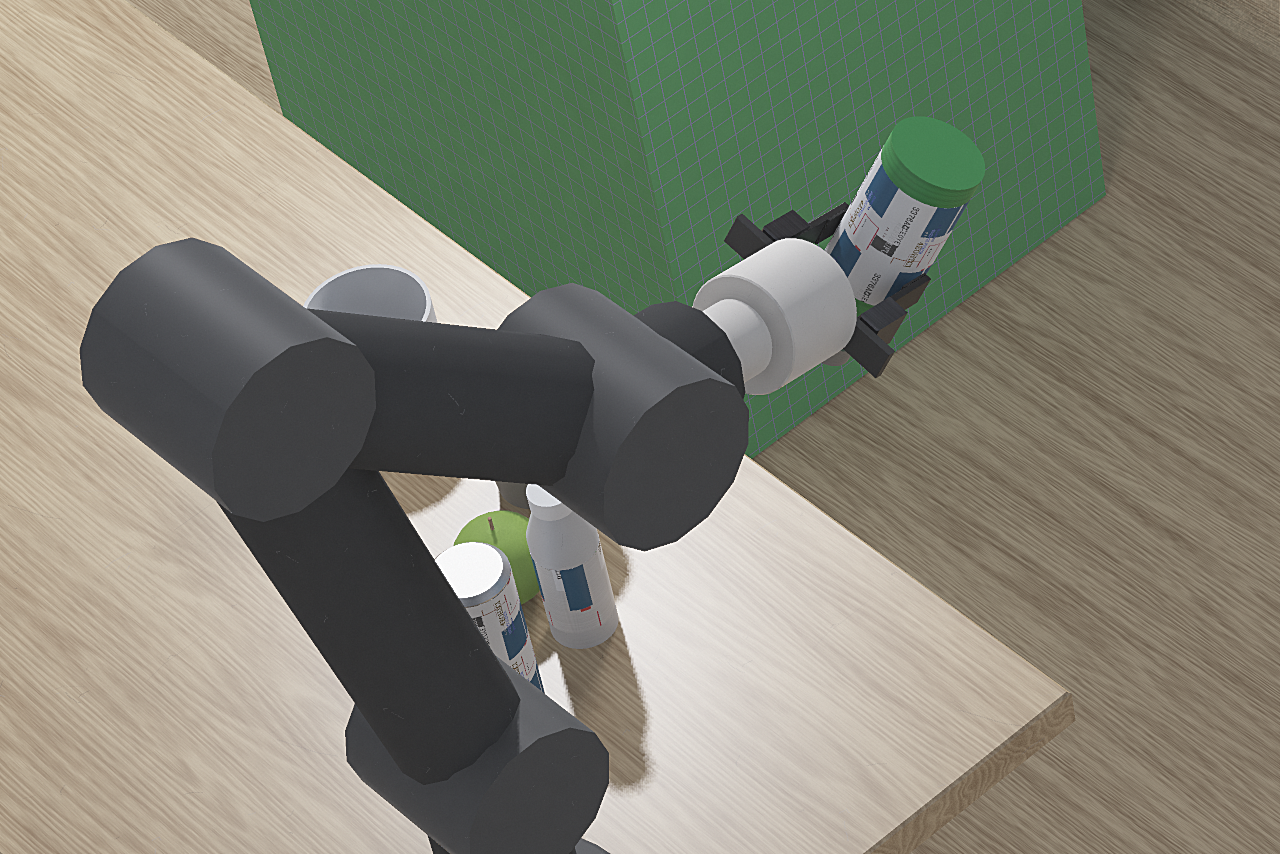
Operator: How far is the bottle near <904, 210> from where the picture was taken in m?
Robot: Approximately 2.62 m.
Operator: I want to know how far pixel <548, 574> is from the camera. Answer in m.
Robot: Approximately 2.90 m.
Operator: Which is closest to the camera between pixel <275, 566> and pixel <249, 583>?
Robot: Pixel <275, 566>.
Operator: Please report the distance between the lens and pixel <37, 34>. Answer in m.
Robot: Approximately 3.46 m.
